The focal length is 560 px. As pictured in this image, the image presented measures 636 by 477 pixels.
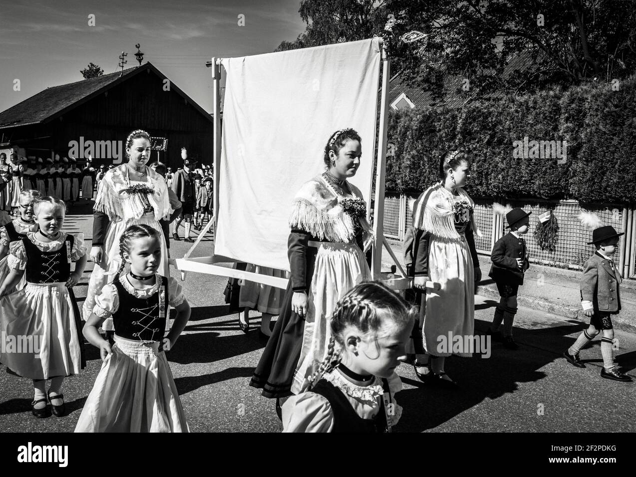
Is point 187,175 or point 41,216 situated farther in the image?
point 187,175

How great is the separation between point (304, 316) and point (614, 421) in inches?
95.5

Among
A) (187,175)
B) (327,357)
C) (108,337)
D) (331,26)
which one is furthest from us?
(331,26)

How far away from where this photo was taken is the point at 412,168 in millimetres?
14380

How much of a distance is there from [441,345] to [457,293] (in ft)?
1.54

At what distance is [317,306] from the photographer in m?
3.75

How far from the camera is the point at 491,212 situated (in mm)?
12430

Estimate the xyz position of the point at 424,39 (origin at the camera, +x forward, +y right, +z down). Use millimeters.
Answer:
(14217, 2687, -5039)

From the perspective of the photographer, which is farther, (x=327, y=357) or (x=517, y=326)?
(x=517, y=326)

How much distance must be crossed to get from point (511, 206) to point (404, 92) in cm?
2395

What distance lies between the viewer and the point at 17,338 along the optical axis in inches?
162

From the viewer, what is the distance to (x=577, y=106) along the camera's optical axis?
10.3m

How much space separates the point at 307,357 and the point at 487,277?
7160 mm

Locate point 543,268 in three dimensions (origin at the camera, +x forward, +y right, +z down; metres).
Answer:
(10.96, 4.40, 0.58)

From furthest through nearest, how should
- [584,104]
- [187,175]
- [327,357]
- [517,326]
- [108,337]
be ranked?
1. [187,175]
2. [584,104]
3. [517,326]
4. [108,337]
5. [327,357]

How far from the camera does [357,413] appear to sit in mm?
2116

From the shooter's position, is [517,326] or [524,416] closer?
[524,416]

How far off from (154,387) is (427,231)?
9.20 ft

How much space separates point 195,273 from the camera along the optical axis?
10.3m

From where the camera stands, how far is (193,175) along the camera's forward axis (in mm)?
17382

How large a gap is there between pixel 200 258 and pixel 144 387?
264 centimetres

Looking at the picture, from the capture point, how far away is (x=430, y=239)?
4.96 m

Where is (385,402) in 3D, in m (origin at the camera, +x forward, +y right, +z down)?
(2.24, 0.27, 0.66)
